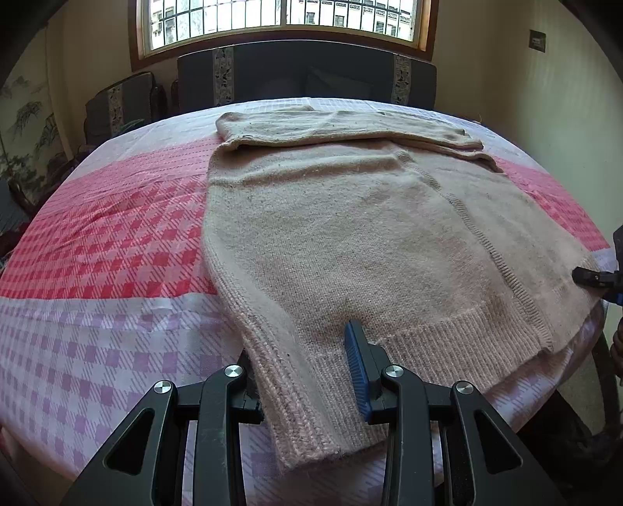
Is the point at (417, 202) further back in the scene than the point at (182, 281)?
[A] Yes
[B] No
[A]
I'd like the distance from the camera to the point at (436, 134).
[A] 0.15 m
[B] 0.72 m
[C] 0.33 m
[C]
Find out if the point at (477, 374) is farther than 0.04 m from the camera
[A] No
[B] Yes
[B]
